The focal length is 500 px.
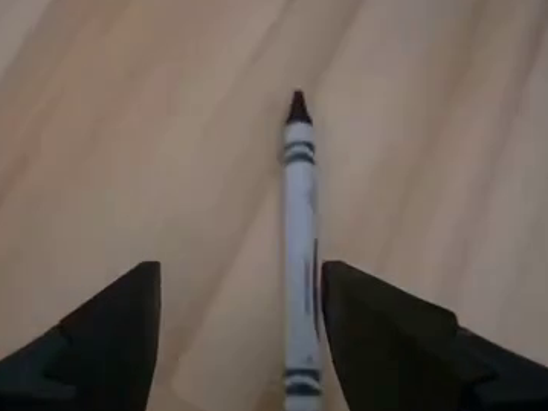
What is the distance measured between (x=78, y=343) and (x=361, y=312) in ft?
0.158

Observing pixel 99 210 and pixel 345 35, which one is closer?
pixel 99 210

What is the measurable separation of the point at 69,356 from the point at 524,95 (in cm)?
14.9

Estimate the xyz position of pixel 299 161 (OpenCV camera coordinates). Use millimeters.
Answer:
(7, -13, 143)

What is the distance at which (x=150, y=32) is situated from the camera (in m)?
0.152

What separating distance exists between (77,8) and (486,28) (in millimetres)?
130

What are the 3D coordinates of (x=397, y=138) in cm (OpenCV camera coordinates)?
(3.5, -2.0, 14.9)

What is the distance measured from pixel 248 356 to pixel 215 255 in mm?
27

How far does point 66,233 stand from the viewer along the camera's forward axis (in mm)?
130

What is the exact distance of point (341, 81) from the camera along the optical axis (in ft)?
0.502

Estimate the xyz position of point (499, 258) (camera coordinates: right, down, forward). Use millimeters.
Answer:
(60, 14, 142)

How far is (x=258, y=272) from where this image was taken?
0.437ft

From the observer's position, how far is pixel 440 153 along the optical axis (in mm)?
149

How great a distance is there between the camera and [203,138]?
0.143 m

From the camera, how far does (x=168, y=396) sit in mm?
121

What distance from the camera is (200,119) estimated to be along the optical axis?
0.474 feet

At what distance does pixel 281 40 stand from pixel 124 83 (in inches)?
1.99

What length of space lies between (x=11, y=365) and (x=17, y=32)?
0.415 ft

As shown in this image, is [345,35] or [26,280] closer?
[26,280]

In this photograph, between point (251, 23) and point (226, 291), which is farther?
point (251, 23)

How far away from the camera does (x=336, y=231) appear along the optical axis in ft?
0.456
